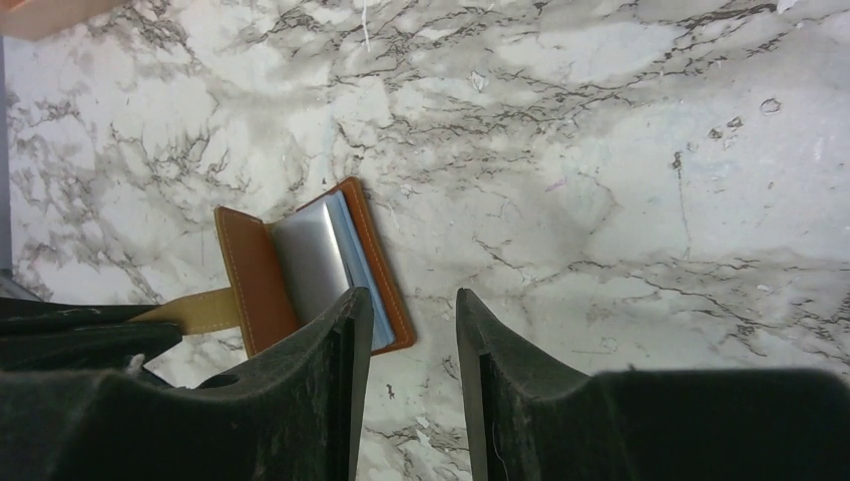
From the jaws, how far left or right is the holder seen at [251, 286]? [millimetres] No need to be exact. 91 left
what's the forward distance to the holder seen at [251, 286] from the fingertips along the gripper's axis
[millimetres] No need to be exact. 53
